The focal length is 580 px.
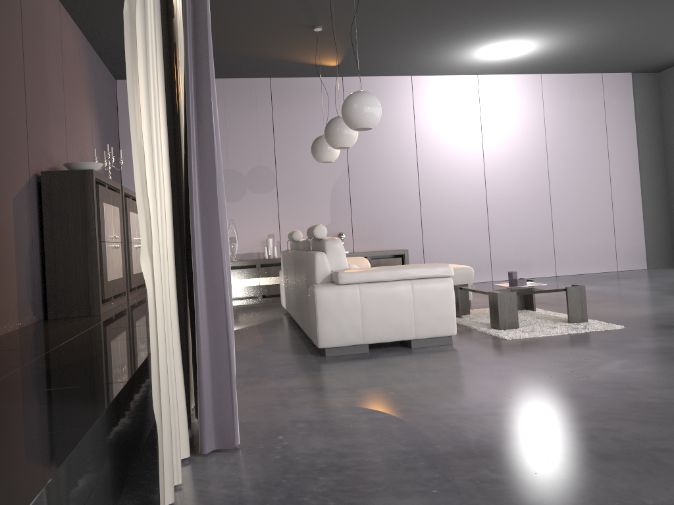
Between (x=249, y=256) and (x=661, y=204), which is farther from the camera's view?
(x=661, y=204)

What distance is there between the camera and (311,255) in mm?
3909

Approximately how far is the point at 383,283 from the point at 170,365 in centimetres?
212

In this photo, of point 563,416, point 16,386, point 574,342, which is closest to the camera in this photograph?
point 16,386

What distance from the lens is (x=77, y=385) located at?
197 centimetres

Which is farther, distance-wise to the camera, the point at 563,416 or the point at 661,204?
the point at 661,204

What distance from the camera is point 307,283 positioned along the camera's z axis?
3.99 m

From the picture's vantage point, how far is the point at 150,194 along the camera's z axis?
1.71 m

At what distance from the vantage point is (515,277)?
181 inches

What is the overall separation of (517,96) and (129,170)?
18.2ft

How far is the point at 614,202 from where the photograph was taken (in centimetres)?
876

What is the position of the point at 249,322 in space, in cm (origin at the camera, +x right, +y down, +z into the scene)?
(-85, 95, 561)

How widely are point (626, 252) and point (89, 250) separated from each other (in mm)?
7627

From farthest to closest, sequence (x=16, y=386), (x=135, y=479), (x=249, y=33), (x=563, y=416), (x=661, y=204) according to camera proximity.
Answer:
(x=661, y=204) > (x=249, y=33) > (x=563, y=416) > (x=16, y=386) > (x=135, y=479)

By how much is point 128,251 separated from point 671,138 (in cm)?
791

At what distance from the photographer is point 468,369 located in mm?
3111

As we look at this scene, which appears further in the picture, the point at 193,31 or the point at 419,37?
the point at 419,37

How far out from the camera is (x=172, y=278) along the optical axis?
6.67 ft

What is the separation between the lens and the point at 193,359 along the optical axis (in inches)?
99.1

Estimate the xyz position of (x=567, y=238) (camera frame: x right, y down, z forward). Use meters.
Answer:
(3.40, 0.22, 8.60)

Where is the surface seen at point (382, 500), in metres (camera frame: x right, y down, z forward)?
(0.13, 0.77, 1.63)

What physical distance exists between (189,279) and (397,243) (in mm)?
5819

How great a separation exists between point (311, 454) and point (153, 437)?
706mm
